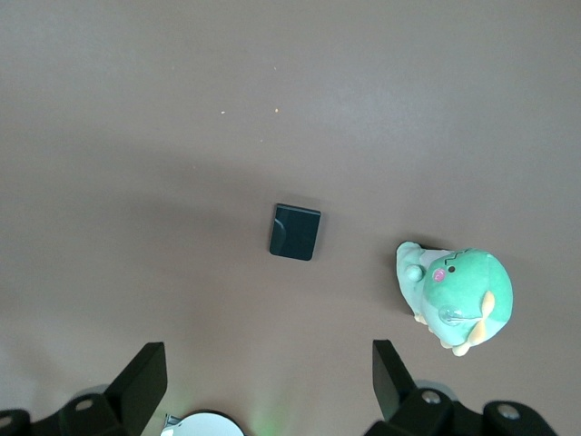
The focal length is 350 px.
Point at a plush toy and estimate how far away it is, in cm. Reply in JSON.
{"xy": [457, 292], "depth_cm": 41.0}
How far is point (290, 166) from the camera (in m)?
0.555
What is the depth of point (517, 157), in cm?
53.2
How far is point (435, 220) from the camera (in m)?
0.560
